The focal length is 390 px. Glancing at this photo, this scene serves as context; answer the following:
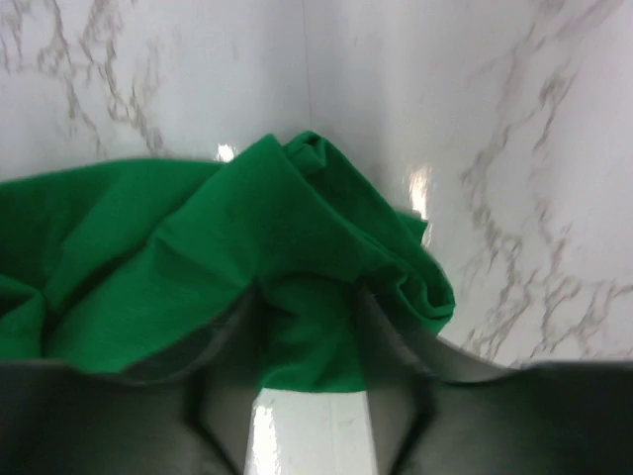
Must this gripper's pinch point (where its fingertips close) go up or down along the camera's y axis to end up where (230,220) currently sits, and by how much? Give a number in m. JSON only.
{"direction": "up", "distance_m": 0.027}

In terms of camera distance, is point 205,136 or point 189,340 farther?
point 205,136

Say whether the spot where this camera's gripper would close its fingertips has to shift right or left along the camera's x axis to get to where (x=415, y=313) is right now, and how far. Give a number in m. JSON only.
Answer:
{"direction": "right", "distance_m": 0.038}

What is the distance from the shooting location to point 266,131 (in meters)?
0.142

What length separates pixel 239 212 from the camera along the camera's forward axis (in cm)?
12.9

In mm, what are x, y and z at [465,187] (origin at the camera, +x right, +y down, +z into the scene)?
(55, -19, 142)

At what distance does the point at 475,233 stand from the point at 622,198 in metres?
0.053

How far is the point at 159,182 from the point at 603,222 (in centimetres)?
16.5

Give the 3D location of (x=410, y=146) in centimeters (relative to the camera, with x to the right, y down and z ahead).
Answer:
(3.5, -3.3, 14.0)

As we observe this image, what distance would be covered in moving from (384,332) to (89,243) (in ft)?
0.377

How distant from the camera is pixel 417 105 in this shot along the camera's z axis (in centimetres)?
13.6

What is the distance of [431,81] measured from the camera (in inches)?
5.25

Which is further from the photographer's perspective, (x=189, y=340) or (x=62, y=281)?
(x=62, y=281)

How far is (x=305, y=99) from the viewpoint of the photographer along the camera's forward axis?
5.42 inches

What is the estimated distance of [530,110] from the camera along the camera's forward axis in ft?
0.438

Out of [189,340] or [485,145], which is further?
[485,145]

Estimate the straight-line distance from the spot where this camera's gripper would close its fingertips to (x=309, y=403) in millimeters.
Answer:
57

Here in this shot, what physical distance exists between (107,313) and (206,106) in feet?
0.277

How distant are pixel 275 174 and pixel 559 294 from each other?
119 millimetres

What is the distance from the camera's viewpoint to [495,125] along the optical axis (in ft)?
0.445

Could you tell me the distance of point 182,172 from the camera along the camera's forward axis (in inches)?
5.60

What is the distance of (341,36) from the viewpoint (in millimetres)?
131

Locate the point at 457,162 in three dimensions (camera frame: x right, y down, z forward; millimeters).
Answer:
(52, -27, 140)

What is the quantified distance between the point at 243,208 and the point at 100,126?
0.068 meters

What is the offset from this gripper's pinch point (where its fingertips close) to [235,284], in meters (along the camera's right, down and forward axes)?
(-0.026, -0.005, -0.013)
